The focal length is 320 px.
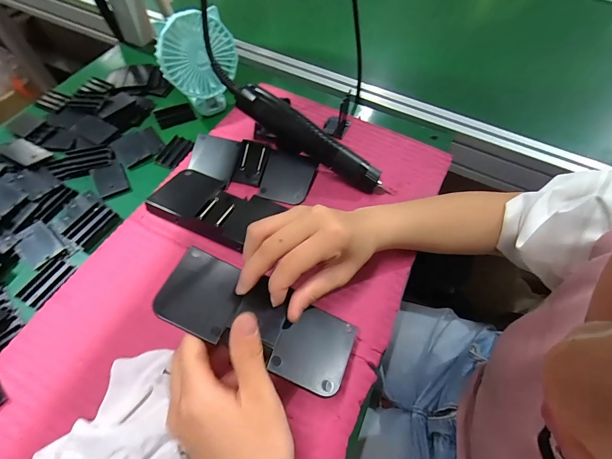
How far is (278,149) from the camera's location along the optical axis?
428 mm

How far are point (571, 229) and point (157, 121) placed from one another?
0.508 m

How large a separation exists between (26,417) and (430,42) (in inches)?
50.35

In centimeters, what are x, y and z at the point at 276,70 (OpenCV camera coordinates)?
(-5.0, -27.5, 54.8)

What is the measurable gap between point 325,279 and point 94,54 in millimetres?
1797

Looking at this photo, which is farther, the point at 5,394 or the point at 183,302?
the point at 5,394

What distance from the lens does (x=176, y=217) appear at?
363 millimetres

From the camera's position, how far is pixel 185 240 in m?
0.366

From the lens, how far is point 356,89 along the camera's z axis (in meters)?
0.523

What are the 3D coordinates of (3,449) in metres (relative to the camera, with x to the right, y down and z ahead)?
(-0.250, 0.182, 0.261)

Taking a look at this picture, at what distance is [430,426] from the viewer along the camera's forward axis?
416 mm

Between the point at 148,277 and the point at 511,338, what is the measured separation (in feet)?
1.227

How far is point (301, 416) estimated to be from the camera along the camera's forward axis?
28.3 centimetres

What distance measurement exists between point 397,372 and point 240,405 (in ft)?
1.313

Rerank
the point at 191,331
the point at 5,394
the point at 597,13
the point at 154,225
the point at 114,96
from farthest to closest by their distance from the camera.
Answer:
the point at 597,13, the point at 114,96, the point at 154,225, the point at 5,394, the point at 191,331

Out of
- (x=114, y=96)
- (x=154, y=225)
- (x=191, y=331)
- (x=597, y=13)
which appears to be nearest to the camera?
(x=191, y=331)

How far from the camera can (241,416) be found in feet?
0.646

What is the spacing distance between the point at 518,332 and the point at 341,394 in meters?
0.177

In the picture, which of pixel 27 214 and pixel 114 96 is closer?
pixel 27 214

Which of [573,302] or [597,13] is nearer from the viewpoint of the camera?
[573,302]

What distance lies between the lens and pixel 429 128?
49.4 cm

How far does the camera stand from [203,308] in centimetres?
25.5

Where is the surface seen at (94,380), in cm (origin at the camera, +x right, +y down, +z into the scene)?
(-19.4, 13.8, 29.0)
